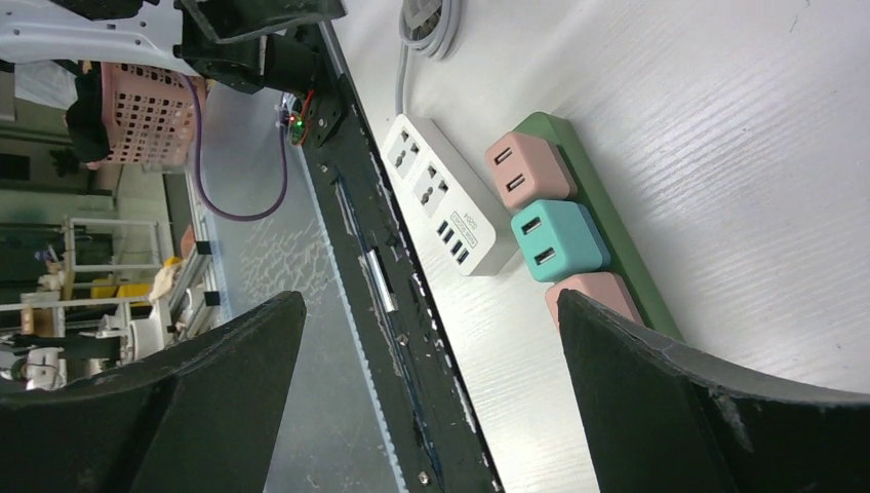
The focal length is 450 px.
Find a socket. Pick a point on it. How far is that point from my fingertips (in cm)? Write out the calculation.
Where the fingertips would meet: pixel (427, 298), depth: about 15.0 cm
Socket: pixel (466, 215), depth: about 32.9 cm
Forward = object depth - fingertip depth = 32.9 - 15.0 = 17.9 cm
Right of the fingertips: about 2.6 cm
Down from the fingertips: about -4.1 cm
Total distance = sqrt(forward^2 + right^2 + down^2) = sqrt(17.9^2 + 2.6^2 + (-4.1)^2) = 18.5 cm
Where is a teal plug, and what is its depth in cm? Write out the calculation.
Position in the image: (560, 240)
Opposite edges: (541, 199), (575, 273)
Apparent size = sqrt((575 - 541)^2 + (273 - 199)^2) = 81 px
True size: about 4.1 cm
Distance from the camera = focal length * true size / apparent size = 450 * 4.1 / 81 = 22.8 cm
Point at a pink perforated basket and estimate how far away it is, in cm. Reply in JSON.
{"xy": [149, 122], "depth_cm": 85.2}
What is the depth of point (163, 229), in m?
4.745
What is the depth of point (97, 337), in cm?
92.7
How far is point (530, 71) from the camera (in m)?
0.325
